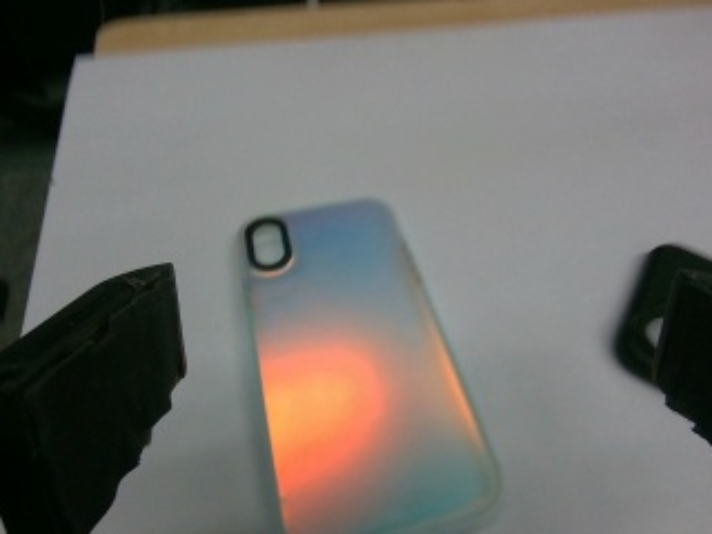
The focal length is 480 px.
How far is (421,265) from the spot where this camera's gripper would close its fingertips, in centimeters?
11.5

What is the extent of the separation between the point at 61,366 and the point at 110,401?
1.1 centimetres

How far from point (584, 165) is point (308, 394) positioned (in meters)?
0.205

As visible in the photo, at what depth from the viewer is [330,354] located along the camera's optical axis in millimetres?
195

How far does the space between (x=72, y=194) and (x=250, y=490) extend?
0.592 feet

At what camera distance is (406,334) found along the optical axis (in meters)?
0.202

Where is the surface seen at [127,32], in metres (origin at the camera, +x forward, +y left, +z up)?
(0.399, 0.186, 0.192)

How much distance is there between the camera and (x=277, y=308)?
210mm

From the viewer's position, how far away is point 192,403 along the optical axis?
0.599ft

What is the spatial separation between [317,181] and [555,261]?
0.423ft

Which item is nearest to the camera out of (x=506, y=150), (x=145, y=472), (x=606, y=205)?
(x=145, y=472)

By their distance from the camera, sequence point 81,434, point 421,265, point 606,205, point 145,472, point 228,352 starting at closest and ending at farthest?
point 81,434
point 145,472
point 228,352
point 421,265
point 606,205

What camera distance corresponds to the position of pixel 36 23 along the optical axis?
112.0cm

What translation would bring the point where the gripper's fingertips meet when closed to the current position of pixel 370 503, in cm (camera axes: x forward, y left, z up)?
(4.8, 0.9, -7.2)

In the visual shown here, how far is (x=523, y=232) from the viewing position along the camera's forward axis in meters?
0.240

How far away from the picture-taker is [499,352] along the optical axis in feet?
0.649

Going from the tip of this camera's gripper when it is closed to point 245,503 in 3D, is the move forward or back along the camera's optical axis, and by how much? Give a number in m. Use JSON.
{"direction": "forward", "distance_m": 0.048}

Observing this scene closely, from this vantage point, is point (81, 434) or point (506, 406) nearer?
point (81, 434)

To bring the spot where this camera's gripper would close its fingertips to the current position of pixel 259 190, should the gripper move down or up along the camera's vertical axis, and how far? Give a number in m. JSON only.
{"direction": "up", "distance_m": 0.048}

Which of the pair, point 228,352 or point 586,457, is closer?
point 586,457

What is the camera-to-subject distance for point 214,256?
22.7cm

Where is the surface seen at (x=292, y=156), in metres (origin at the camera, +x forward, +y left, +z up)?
(0.274, 0.035, 0.062)

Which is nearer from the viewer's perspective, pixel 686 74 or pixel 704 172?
pixel 704 172

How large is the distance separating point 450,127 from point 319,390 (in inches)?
7.31

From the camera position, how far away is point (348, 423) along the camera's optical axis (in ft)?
0.583

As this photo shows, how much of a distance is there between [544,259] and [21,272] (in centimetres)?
109.6

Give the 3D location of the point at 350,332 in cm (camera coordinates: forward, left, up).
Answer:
(20.2, 0.2, -2.7)
